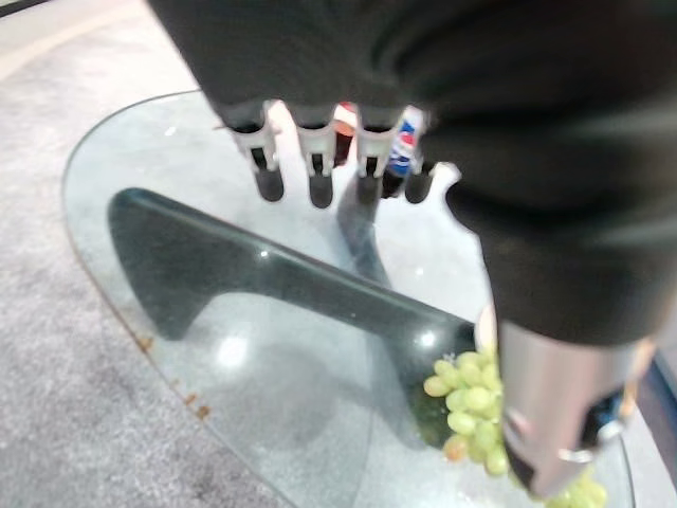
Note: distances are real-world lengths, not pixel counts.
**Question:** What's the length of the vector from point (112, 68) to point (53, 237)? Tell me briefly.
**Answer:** Somewhere around 73.4 cm.

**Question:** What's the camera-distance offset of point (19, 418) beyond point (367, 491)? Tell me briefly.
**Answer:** Around 21.2 cm, I think.

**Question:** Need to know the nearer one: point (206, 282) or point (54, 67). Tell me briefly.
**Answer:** Point (206, 282), it seems.

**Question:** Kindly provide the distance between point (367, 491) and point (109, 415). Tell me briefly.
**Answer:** That's roughly 48.9 cm.

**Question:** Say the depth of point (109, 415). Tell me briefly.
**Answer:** Estimated at 55.0 cm.

